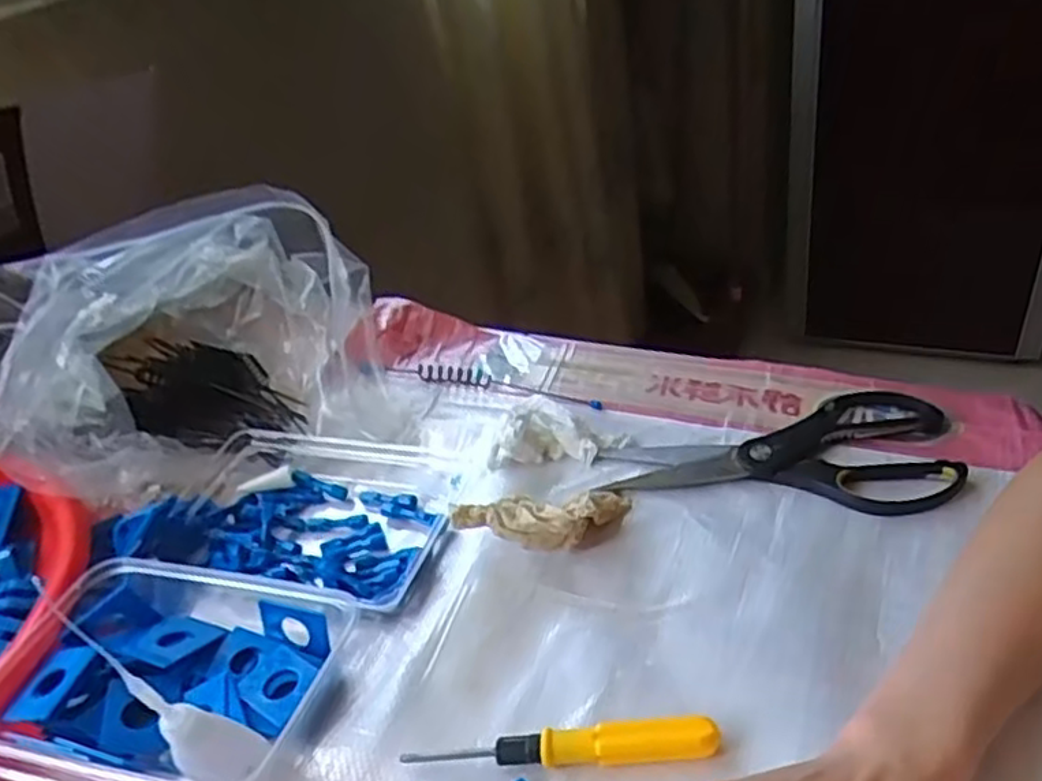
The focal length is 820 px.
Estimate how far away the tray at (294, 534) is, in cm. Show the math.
Opposite edges: (105, 521), (416, 576)
Physical span across the line of sight ≈ 19.1 cm
Apparent span = √((416 - 105)² + (576 - 521)²) = 316 px
Distance from the camera = focal length · physical span / apparent span = 820 · 19.1 / 316 = 49.6 cm
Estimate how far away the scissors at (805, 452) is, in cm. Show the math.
Opposite edges: (608, 483), (925, 512)
Physical span across the line of sight ≈ 20.2 cm
Apparent span = √((925 - 608)² + (512 - 483)²) = 318 px
Distance from the camera = focal length · physical span / apparent span = 820 · 20.2 / 318 = 52.1 cm
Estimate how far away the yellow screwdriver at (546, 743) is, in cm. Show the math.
Opposite edges: (400, 759), (722, 735)
Physical span across the line of sight ≈ 14.9 cm
Apparent span = √((722 - 400)² + (759 - 735)²) = 323 px
Distance from the camera = focal length · physical span / apparent span = 820 · 14.9 / 323 = 37.8 cm
